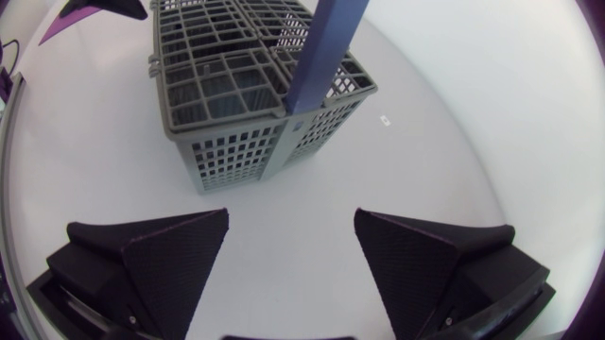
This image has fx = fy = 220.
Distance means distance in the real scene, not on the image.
[request] What's the distance between the spot at (141, 207) and the spot at (275, 7)?
[reply] about 23.9 centimetres
[request] Does the spot at (395, 150) appear deeper in the image than the spot at (275, 7)?
[reply] yes
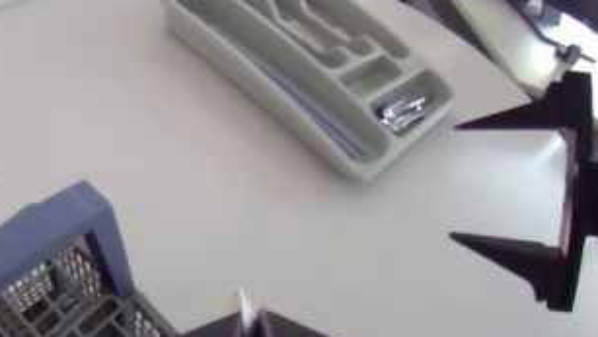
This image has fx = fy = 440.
[request] What's the distance between the spot at (581, 22) and the spot at (236, 152)?
[reply] about 122.3 centimetres
[request] Does the spot at (236, 152) appear deeper in the image than the spot at (550, 187)?
[reply] no
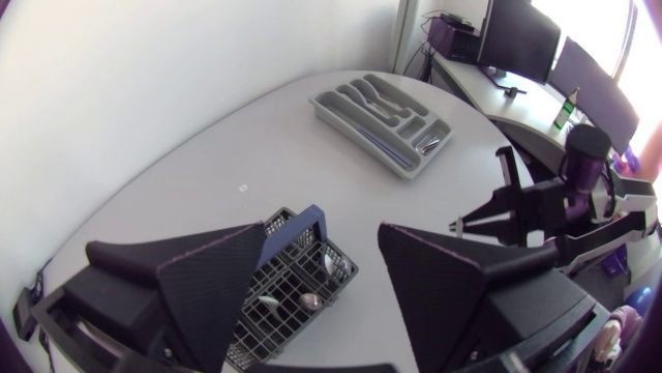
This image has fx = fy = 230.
[request] What's the distance between the spot at (257, 82) and the spot at (262, 327)?
[reply] about 69.1 centimetres
[request] Does the spot at (326, 102) appear deeper in the image than the spot at (393, 346)?
[reply] yes
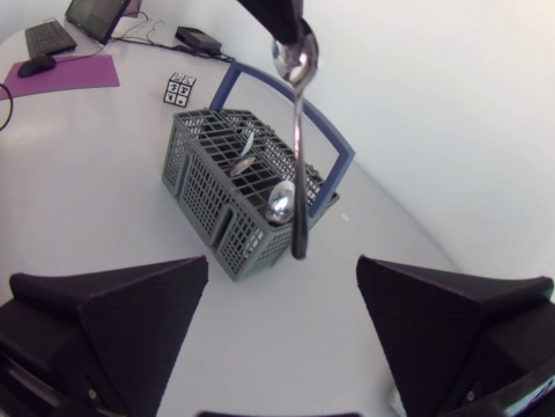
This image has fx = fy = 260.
[request] What's the distance between the spot at (112, 82) and the spot at (127, 144)?
[reply] about 26.7 centimetres
[request] Does the spot at (333, 28) appear deeper in the image than the spot at (112, 82)?
[reply] yes
